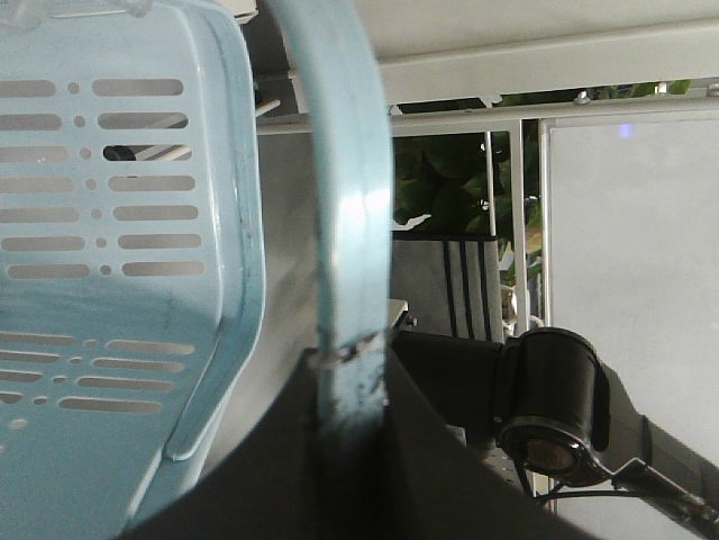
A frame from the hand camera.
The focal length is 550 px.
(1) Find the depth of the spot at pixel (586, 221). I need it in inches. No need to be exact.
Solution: 37 in.
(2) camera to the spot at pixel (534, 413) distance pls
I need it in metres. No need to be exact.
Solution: 0.36 m.
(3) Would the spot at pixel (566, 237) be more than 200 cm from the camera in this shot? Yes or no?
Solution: No.
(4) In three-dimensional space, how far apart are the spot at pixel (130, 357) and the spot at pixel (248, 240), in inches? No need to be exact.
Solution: 3 in.
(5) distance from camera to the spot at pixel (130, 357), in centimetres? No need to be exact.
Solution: 30 cm.
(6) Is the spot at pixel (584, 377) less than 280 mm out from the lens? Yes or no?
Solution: No.
